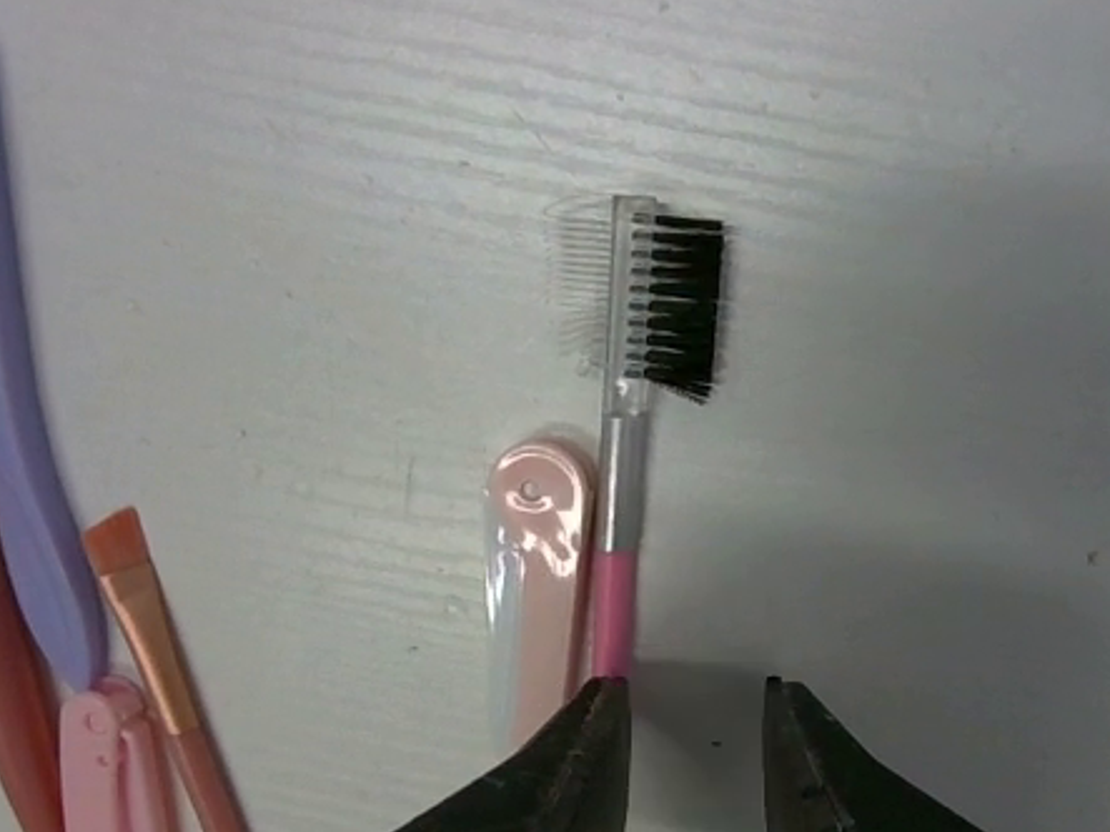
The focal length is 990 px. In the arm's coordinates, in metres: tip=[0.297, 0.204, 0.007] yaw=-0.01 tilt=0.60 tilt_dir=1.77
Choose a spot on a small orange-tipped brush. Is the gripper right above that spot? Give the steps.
Small orange-tipped brush: pixel (151, 642)
Spot straight below the gripper: (697, 687)
Gap right in the image: about -0.091 m
Gap up in the image: about 0.004 m
Image right, in the arm's axes = (cos(yaw), sin(yaw)) = (cos(-0.01), sin(-0.01)) = (1.000, -0.010)
Image up, in the arm's axes = (-sin(yaw), cos(yaw)) = (0.010, 1.000)
Move = gap right * image right + gap up * image up = -0.091 * (1.000, -0.010) + 0.004 * (0.010, 1.000) = (-0.091, 0.005) m
Goal = tip + move = (0.297, 0.204) + (-0.091, 0.005) = (0.206, 0.209) m
Distance to move = sqrt((-0.091)^2 + 0.005^2) = 0.091 m
Lined up (within 0.02 m)? 0.091 >= 0.02, so no
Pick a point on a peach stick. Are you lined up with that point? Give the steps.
Peach stick: pixel (539, 567)
Spot straight below the gripper: (697, 687)
Gap right in the image: about -0.023 m
Gap up in the image: about 0.019 m
Image right, in the arm's axes = (cos(yaw), sin(yaw)) = (cos(-0.01), sin(-0.01)) = (1.000, -0.010)
Image up, in the arm's axes = (-sin(yaw), cos(yaw)) = (0.010, 1.000)
Move = gap right * image right + gap up * image up = -0.023 * (1.000, -0.010) + 0.019 * (0.010, 1.000) = (-0.023, 0.019) m
Goal = tip + move = (0.297, 0.204) + (-0.023, 0.019) = (0.274, 0.223) m
Distance to move = sqrt((-0.023)^2 + 0.019^2) = 0.030 m
Lined up (within 0.02 m)? 0.030 >= 0.02, so no
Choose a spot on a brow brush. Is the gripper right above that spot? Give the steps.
Brow brush: pixel (652, 304)
Spot straight below the gripper: (697, 687)
Gap right in the image: about -0.006 m
Gap up in the image: about 0.058 m
Image right, in the arm's axes = (cos(yaw), sin(yaw)) = (cos(-0.01), sin(-0.01)) = (1.000, -0.010)
Image up, in the arm's axes = (-sin(yaw), cos(yaw)) = (0.010, 1.000)
Move = gap right * image right + gap up * image up = -0.006 * (1.000, -0.010) + 0.058 * (0.010, 1.000) = (-0.005, 0.058) m
Goal = tip + move = (0.297, 0.204) + (-0.005, 0.058) = (0.292, 0.262) m
Distance to move = sqrt((-0.005)^2 + 0.058^2) = 0.058 m
Lined up (within 0.02 m)? 0.058 >= 0.02, so no
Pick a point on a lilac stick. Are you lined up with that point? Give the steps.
Lilac stick: pixel (1, 417)
Spot straight below the gripper: (697, 687)
Gap right in the image: about -0.108 m
Gap up in the image: about 0.042 m
Image right, in the arm's axes = (cos(yaw), sin(yaw)) = (cos(-0.01), sin(-0.01)) = (1.000, -0.010)
Image up, in the arm's axes = (-sin(yaw), cos(yaw)) = (0.010, 1.000)
Move = gap right * image right + gap up * image up = -0.108 * (1.000, -0.010) + 0.042 * (0.010, 1.000) = (-0.108, 0.043) m
Goal = tip + move = (0.297, 0.204) + (-0.108, 0.043) = (0.189, 0.247) m
Distance to move = sqrt((-0.108)^2 + 0.043^2) = 0.116 m
Lined up (within 0.02 m)? 0.116 >= 0.02, so no
